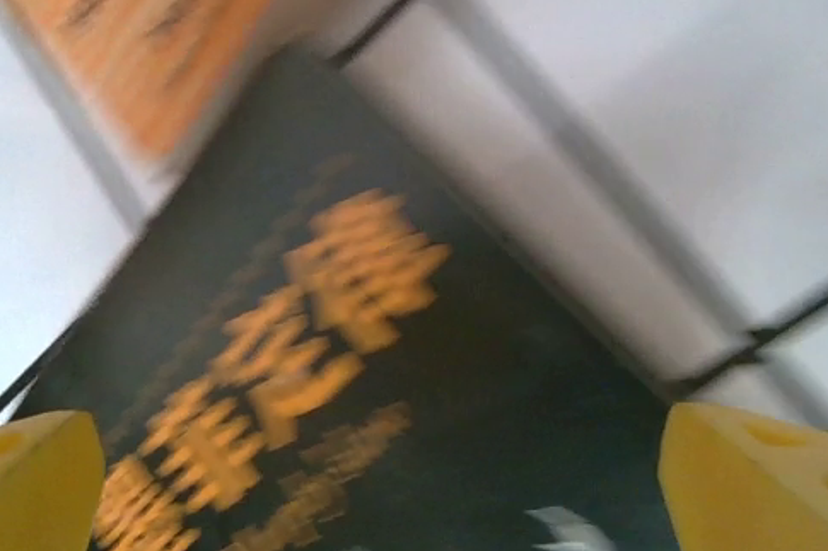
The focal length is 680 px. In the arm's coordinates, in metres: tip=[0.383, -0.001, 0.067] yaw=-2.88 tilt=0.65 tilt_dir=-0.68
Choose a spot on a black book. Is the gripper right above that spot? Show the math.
Black book: pixel (344, 400)
Going straight down, the gripper lands at: (467, 380)
Offset right in the picture ≈ -0.028 m
Offset up in the picture ≈ -0.006 m
Picture right, in the arm's axes = (cos(yaw), sin(yaw)) = (cos(-2.88), sin(-2.88)) = (-0.966, -0.259)
Picture up, in the arm's axes = (-sin(yaw), cos(yaw)) = (0.259, -0.966)
Move = offset right × picture right + offset up × picture up = -0.028 × (-0.966, -0.259) + (-0.006) × (0.259, -0.966) = (0.025, 0.013) m
New position = tip + move = (0.383, -0.001) + (0.025, 0.013) = (0.408, 0.012) m
Distance to move = √(0.025² + 0.013²) = 0.028 m
Lined up (within 0.02 m)? 0.028 ≥ 0.02, so no
